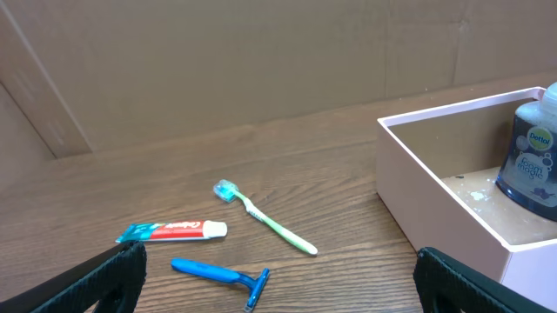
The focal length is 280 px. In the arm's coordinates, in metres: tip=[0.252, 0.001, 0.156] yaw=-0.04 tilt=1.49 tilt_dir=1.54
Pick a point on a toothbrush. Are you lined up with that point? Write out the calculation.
Toothbrush: pixel (227, 190)
Where the gripper would land, going straight down: below the image
Gap right in the image ≈ -0.099 m
Gap up in the image ≈ 0.258 m
Image right, in the arm's axes = (cos(yaw), sin(yaw)) = (cos(-0.04), sin(-0.04)) = (0.999, -0.040)
Image up, in the arm's axes = (-sin(yaw), cos(yaw)) = (0.040, 0.999)
Move = gap right × image right + gap up × image up = -0.099 × (0.999, -0.040) + 0.258 × (0.040, 0.999) = (-0.089, 0.262) m
New position = tip + move = (0.252, 0.001) + (-0.089, 0.262) = (0.163, 0.263) m
Distance to move = √((-0.089)² + 0.262²) = 0.277 m
Lined up (within 0.02 m)? 0.277 ≥ 0.02, so no
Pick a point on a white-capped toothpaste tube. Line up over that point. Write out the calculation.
White-capped toothpaste tube: pixel (192, 229)
Where the gripper would land, going straight down: below the image
Gap right in the image ≈ -0.129 m
Gap up in the image ≈ 0.181 m
Image right, in the arm's axes = (cos(yaw), sin(yaw)) = (cos(-0.04), sin(-0.04)) = (0.999, -0.040)
Image up, in the arm's axes = (-sin(yaw), cos(yaw)) = (0.040, 0.999)
Move = gap right × image right + gap up × image up = -0.129 × (0.999, -0.040) + 0.181 × (0.040, 0.999) = (-0.122, 0.186) m
New position = tip + move = (0.252, 0.001) + (-0.122, 0.186) = (0.130, 0.187) m
Distance to move = √((-0.122)² + 0.186²) = 0.222 m
Lined up before the move (within 0.02 m)? 0.222 ≥ 0.02, so no
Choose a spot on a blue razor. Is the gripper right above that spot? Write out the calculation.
Blue razor: pixel (215, 273)
Where the gripper would land, going straight down: below the image
Gap right in the image ≈ -0.089 m
Gap up in the image ≈ 0.118 m
Image right, in the arm's axes = (cos(yaw), sin(yaw)) = (cos(-0.04), sin(-0.04)) = (0.999, -0.040)
Image up, in the arm's axes = (-sin(yaw), cos(yaw)) = (0.040, 0.999)
Move = gap right × image right + gap up × image up = -0.089 × (0.999, -0.040) + 0.118 × (0.040, 0.999) = (-0.084, 0.121) m
New position = tip + move = (0.252, 0.001) + (-0.084, 0.121) = (0.168, 0.122) m
Distance to move = √((-0.084)² + 0.121²) = 0.147 m
Lined up (within 0.02 m)? 0.147 ≥ 0.02, so no
